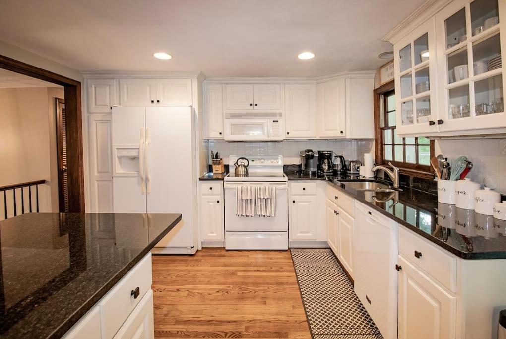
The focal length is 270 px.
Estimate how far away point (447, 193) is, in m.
1.74
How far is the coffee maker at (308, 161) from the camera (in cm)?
369.5
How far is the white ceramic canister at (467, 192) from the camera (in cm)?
160.0
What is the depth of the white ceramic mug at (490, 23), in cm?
130.9
